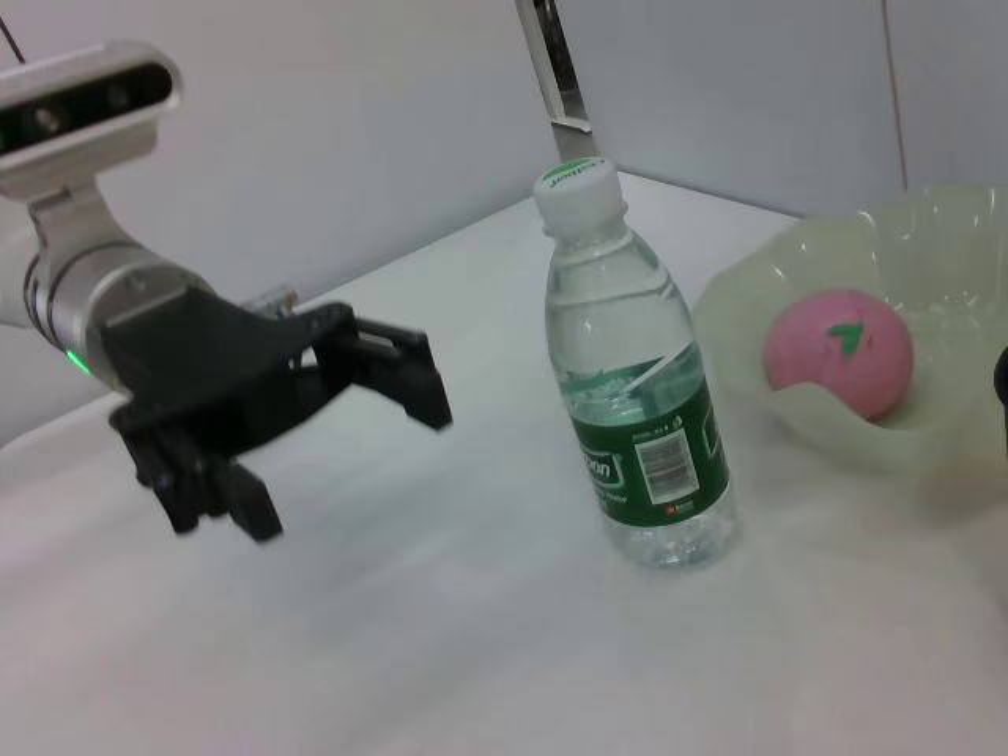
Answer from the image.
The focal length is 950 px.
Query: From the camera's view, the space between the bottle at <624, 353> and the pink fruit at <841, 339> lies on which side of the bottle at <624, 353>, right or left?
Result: right
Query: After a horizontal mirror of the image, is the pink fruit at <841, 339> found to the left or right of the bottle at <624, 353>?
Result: left
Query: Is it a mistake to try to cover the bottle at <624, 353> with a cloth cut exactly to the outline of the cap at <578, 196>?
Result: yes
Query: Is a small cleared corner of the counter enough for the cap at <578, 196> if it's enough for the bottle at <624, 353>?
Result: yes
